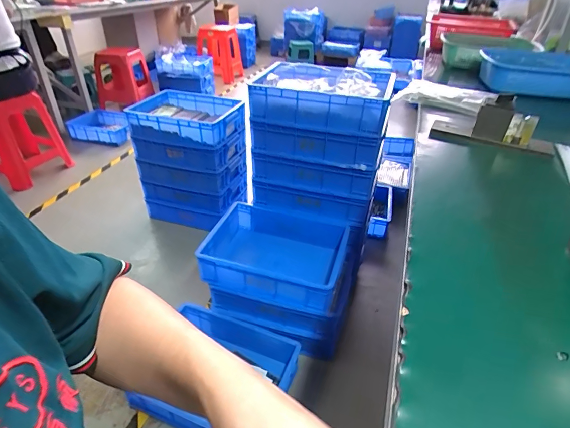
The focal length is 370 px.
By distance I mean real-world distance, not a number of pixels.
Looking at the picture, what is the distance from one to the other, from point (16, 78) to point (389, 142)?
1.936 meters

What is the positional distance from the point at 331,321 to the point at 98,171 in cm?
158.5

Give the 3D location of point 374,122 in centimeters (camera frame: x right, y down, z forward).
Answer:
(24.4, -24.9, 100.7)

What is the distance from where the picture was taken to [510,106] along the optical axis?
2.008 ft

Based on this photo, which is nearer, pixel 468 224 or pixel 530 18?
pixel 468 224

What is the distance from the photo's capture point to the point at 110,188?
2228mm

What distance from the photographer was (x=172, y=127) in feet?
4.634

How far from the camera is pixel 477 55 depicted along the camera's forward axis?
0.960 metres

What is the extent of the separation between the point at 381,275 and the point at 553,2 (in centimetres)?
106.9

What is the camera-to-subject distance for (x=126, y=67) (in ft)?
8.416

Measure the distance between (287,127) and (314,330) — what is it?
1.966 feet

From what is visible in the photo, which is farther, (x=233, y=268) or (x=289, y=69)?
(x=289, y=69)

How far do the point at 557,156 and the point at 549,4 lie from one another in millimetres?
924

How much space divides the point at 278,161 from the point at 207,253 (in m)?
0.357

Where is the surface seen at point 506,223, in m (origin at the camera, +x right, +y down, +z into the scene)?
(0.286, 0.013, 0.476)

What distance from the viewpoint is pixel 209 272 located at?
3.573ft

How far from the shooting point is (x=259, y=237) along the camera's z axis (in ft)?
4.263

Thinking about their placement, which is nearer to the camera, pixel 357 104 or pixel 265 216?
pixel 357 104

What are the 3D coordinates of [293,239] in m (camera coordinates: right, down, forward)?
(0.028, 0.087, 1.264)

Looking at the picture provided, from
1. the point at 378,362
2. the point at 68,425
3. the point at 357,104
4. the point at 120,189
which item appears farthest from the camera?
the point at 120,189

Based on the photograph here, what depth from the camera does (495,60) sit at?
0.971m

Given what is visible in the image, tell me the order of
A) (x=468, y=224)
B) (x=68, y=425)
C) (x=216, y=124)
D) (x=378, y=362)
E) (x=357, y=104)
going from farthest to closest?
(x=216, y=124) > (x=378, y=362) > (x=357, y=104) > (x=468, y=224) > (x=68, y=425)

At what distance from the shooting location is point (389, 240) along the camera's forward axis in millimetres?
1611
